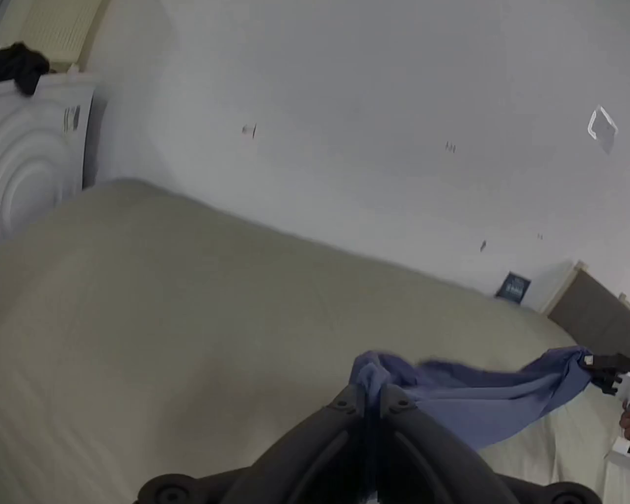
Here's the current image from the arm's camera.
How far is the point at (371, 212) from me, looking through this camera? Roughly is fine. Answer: I'd estimate 95 cm.
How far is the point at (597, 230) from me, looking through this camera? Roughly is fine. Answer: I'd estimate 88 cm.
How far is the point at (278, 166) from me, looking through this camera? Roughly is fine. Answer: I'd estimate 90 cm.
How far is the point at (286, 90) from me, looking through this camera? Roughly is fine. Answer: I'd estimate 80 cm.
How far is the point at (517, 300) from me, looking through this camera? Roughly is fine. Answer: I'd estimate 107 cm.
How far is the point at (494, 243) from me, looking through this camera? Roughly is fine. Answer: I'd estimate 96 cm.
